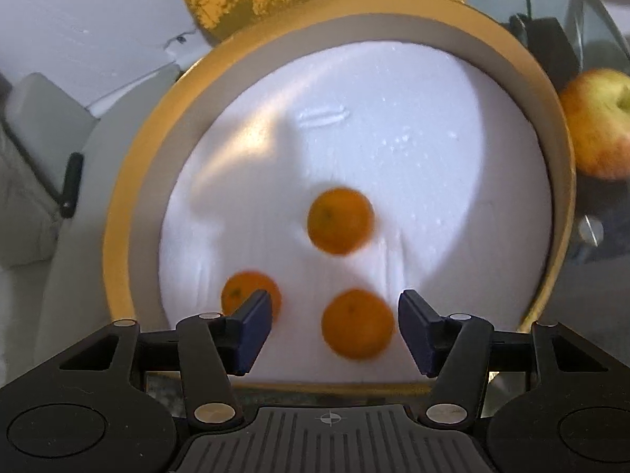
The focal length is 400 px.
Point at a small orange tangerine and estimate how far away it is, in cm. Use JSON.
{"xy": [357, 325], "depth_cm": 22.8}
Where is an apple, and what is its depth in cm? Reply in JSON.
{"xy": [611, 116], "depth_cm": 20.2}
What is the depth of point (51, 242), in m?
0.532
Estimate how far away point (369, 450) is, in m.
0.050
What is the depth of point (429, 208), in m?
0.281
